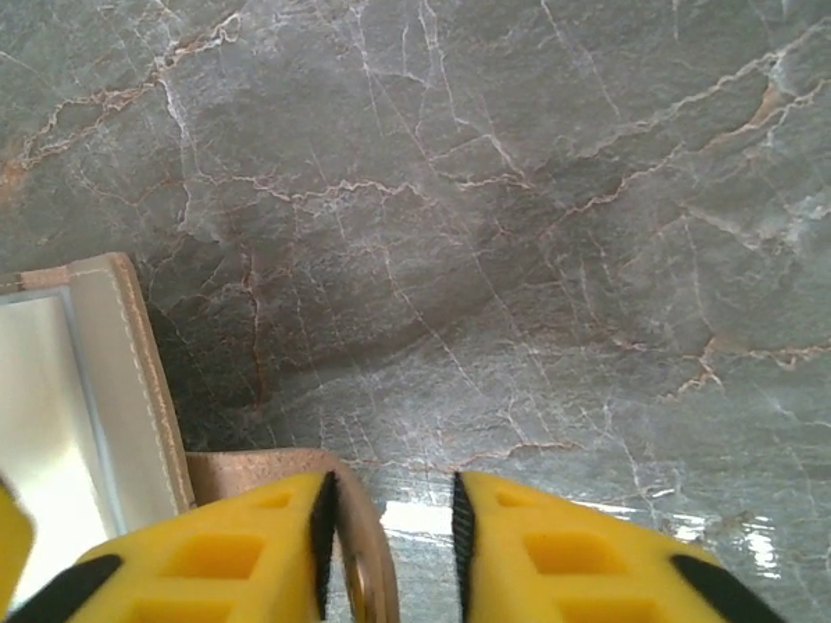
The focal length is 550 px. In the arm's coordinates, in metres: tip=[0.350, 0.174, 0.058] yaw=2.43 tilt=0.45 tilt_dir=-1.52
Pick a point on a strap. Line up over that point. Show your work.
Strap: at (356, 531)
Where the gripper would land: (447, 414)
Error right in the image ~ -0.006 m
Error up in the image ~ -0.008 m
Image right, in the arm's axes = (cos(yaw), sin(yaw)) = (cos(2.43), sin(2.43)) = (-0.757, 0.653)
Image up, in the arm's axes = (-sin(yaw), cos(yaw)) = (-0.653, -0.757)
Move = error right * image right + error up * image up = -0.006 * (-0.757, 0.653) + (-0.008) * (-0.653, -0.757) = (0.010, 0.002) m
Target = tip + move = (0.350, 0.174) + (0.010, 0.002) = (0.360, 0.176) m
Length of the move = sqrt(0.010**2 + 0.002**2) = 0.010 m
Lined up before the move (within 0.02 m)? 0.010 < 0.02, so yes
